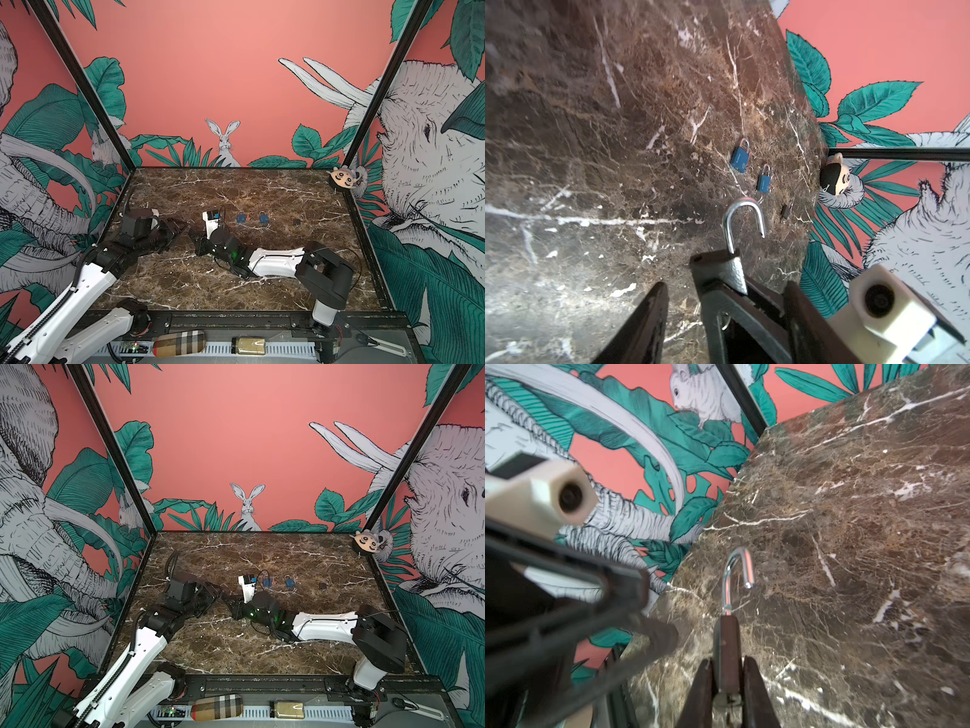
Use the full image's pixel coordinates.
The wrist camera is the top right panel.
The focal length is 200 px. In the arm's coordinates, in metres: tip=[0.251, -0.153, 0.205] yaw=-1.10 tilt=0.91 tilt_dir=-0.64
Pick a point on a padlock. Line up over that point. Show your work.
Padlock: at (719, 268)
Where the gripper would land: (585, 213)
Offset right in the picture ≈ 0.021 m
Offset up in the picture ≈ -0.005 m
Picture right, in the arm's axes = (cos(yaw), sin(yaw)) = (cos(-1.10), sin(-1.10)) = (0.454, -0.891)
Picture up, in the arm's axes = (-sin(yaw), cos(yaw)) = (0.891, 0.454)
Move = offset right × picture right + offset up × picture up = 0.021 × (0.454, -0.891) + (-0.005) × (0.891, 0.454) = (0.005, -0.021) m
New position = tip + move = (0.251, -0.153) + (0.005, -0.021) = (0.256, -0.174) m
Distance to move = √(0.005² + (-0.021)²) = 0.022 m
Lined up to begin with (within 0.02 m)? 0.022 ≥ 0.02, so no
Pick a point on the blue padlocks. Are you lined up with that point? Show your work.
Blue padlocks: at (740, 159)
Where the gripper would land: (585, 213)
Offset right in the picture ≈ 0.249 m
Offset up in the picture ≈ 0.047 m
Picture right, in the arm's axes = (cos(yaw), sin(yaw)) = (cos(-1.10), sin(-1.10)) = (0.454, -0.891)
Picture up, in the arm's axes = (-sin(yaw), cos(yaw)) = (0.891, 0.454)
Move = offset right × picture right + offset up × picture up = 0.249 × (0.454, -0.891) + 0.047 × (0.891, 0.454) = (0.155, -0.201) m
New position = tip + move = (0.251, -0.153) + (0.155, -0.201) = (0.406, -0.354) m
Distance to move = √(0.155² + (-0.201)²) = 0.254 m
Lined up (within 0.02 m)? 0.254 ≥ 0.02, so no
